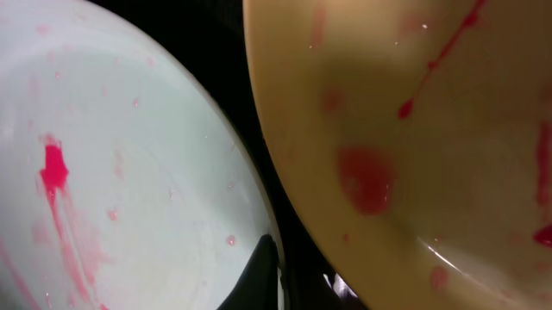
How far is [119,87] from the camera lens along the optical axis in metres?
0.099

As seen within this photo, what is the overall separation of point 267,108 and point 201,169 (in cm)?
4.0

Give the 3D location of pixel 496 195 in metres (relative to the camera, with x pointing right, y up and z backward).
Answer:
(0.056, -0.010, -0.070)

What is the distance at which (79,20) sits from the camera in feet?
0.312

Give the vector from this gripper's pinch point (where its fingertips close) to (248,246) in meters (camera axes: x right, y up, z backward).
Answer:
(-0.009, 0.002, -0.005)

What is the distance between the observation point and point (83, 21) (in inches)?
3.75

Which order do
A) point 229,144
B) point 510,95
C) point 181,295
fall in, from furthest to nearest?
1. point 181,295
2. point 229,144
3. point 510,95

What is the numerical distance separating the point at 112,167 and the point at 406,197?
0.345 feet

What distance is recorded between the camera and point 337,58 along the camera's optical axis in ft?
0.221

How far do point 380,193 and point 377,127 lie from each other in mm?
19

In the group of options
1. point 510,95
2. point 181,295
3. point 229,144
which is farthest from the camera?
point 181,295

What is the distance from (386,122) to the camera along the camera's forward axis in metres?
0.071

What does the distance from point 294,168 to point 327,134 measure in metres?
0.012

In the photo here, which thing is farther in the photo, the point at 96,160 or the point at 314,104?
the point at 96,160

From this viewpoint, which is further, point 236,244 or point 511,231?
point 236,244

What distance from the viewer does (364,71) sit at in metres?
0.068

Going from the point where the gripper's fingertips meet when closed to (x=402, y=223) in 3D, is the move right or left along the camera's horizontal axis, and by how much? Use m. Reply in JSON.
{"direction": "right", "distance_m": 0.036}

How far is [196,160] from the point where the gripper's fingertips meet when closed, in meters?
0.042

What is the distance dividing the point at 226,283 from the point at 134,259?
4.3 centimetres

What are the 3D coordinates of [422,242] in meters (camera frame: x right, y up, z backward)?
(0.042, -0.025, -0.078)

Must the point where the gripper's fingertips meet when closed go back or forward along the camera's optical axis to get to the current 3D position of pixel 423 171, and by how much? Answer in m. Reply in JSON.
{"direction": "back", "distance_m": 0.021}

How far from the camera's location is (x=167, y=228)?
0.108 m

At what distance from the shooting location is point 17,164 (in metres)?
0.126

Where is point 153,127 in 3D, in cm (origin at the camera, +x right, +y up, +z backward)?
(-4.3, 0.9, -9.9)

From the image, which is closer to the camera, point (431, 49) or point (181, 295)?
point (431, 49)

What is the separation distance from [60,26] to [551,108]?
146 mm

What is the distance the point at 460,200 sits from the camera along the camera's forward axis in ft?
0.239
